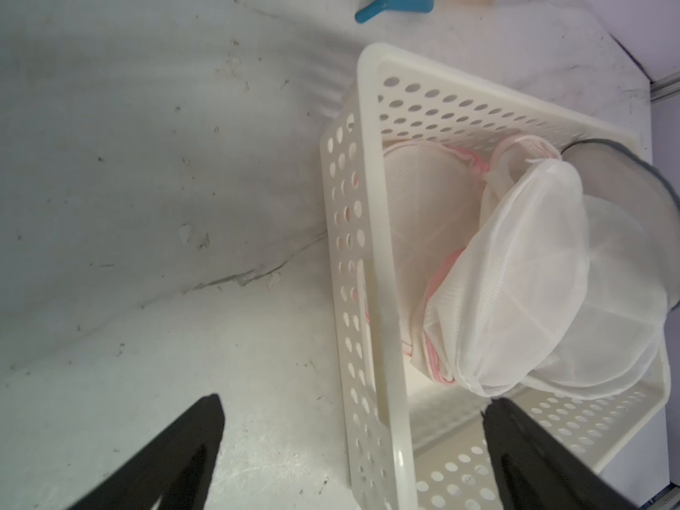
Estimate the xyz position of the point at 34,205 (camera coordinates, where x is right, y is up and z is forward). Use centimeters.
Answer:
(-13.9, 2.1, 14.0)

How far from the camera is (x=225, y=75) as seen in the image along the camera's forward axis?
17.9 cm

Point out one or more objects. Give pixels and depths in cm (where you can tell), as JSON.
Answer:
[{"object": "round white mesh laundry bag", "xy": [509, 273]}, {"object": "white perforated basket", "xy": [369, 177], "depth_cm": 12.9}, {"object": "blue-rimmed mesh bag", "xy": [646, 177]}]

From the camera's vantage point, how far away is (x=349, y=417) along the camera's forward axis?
19.2 centimetres

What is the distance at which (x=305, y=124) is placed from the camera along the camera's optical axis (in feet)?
0.66

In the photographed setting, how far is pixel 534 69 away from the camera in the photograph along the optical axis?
0.34m

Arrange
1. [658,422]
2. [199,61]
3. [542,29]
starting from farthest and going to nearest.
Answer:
1. [658,422]
2. [542,29]
3. [199,61]

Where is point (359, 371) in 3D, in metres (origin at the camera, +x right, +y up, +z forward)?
(0.012, -0.065, 0.172)

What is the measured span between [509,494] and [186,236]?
176 mm

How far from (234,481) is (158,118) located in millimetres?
196

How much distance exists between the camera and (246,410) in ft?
0.57

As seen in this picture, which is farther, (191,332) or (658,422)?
(658,422)

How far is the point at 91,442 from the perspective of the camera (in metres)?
0.14

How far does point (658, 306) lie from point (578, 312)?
0.173 feet

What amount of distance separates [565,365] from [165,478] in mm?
280

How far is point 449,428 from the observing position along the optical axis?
0.24 metres

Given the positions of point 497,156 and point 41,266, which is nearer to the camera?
point 41,266

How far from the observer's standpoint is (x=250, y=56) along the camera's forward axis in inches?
7.35
